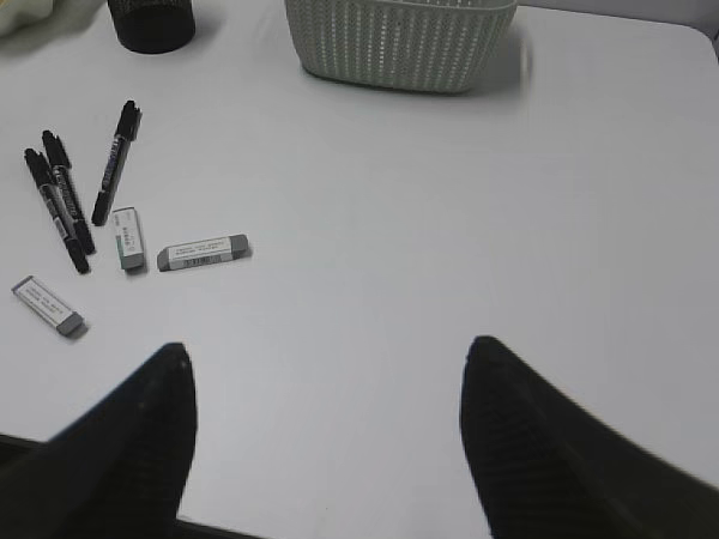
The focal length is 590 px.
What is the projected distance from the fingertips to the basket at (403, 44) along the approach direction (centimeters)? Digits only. 42.7
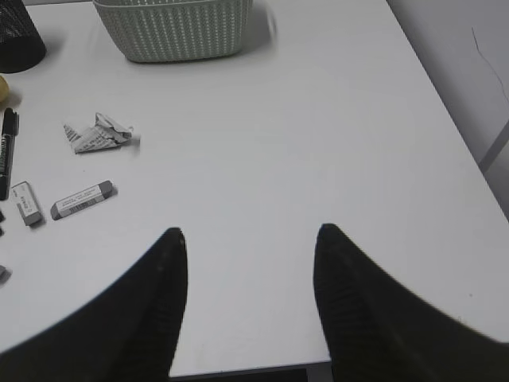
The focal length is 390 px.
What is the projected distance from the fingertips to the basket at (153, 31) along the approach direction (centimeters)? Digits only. 42.5
